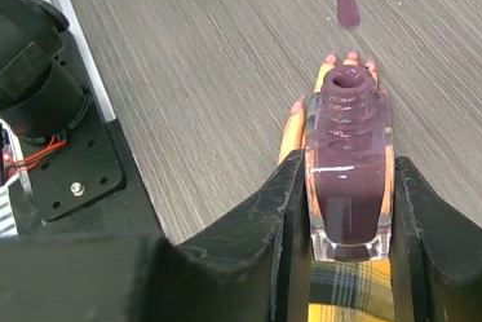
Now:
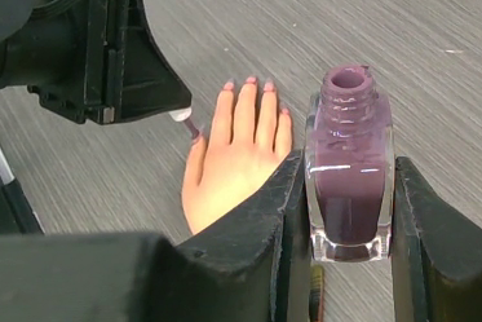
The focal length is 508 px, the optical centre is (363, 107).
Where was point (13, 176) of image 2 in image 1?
[115, 115]
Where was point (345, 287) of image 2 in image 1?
hidden
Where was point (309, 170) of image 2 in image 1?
moved
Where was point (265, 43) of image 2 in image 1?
[368, 18]
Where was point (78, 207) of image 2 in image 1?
[175, 157]
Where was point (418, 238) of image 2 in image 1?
on the gripper
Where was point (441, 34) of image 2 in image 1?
out of view
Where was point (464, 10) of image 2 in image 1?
out of view
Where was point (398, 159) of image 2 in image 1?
on the gripper
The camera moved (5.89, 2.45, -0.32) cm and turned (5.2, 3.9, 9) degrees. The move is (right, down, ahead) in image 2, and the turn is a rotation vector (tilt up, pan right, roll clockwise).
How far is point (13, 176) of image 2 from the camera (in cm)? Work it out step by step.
Same point in image 1: (115, 115)
Lens distortion: too large to triangulate
Depth ≈ 44.1 cm
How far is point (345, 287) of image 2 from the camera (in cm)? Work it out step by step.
Same point in image 1: hidden, so can't triangulate
Depth ≈ 36.5 cm
